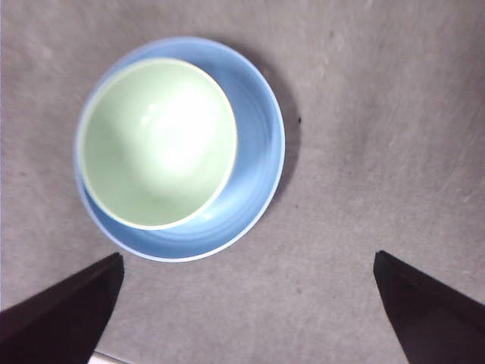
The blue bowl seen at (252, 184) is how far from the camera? 30.3 centimeters
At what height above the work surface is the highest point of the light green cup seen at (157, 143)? 5.8 centimeters
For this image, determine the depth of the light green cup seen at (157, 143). 32.9 centimeters
